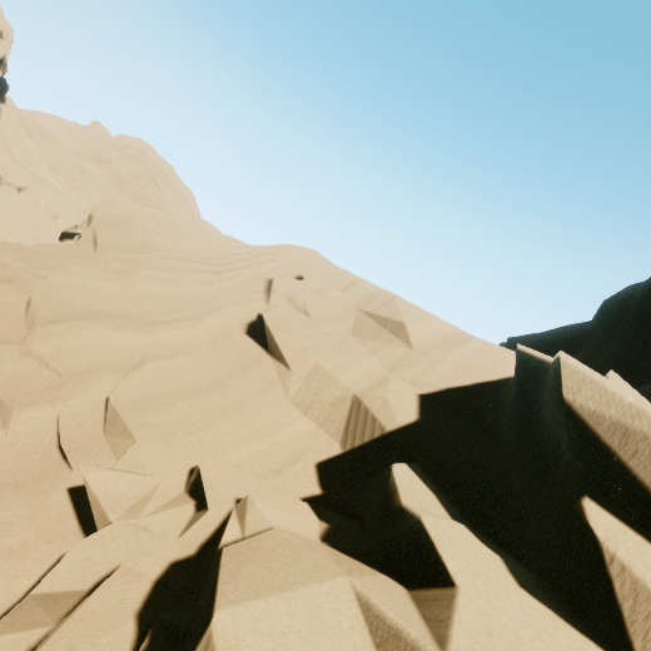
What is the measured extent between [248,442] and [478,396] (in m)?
2.10

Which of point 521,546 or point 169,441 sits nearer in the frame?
point 521,546

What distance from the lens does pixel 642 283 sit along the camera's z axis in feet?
49.7

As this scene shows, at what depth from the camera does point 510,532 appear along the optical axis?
217 cm

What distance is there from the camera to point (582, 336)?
1775 cm

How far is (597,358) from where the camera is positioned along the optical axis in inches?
589

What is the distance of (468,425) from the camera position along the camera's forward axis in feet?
9.68

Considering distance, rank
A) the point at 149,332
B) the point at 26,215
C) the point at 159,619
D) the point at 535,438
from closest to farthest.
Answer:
the point at 159,619 → the point at 535,438 → the point at 149,332 → the point at 26,215

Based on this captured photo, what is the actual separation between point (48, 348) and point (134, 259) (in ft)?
11.9

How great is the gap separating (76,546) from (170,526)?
548mm

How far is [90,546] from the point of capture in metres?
2.49

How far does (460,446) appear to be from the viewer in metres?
2.77

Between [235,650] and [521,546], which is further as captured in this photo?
[521,546]

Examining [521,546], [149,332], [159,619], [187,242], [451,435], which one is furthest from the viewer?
[187,242]

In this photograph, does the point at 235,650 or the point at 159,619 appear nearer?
the point at 235,650

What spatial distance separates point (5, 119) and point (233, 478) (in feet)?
147

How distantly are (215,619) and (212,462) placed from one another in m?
2.46

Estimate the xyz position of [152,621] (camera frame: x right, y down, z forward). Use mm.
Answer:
(-829, 1423, 1885)

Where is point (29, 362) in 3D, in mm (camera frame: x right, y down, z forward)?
(-3588, 458, 4911)

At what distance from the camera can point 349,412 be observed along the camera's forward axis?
361 centimetres

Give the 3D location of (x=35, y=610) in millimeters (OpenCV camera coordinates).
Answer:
(-1420, 1401, 1941)

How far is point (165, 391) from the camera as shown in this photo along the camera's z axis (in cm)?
446

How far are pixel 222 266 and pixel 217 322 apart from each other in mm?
3105
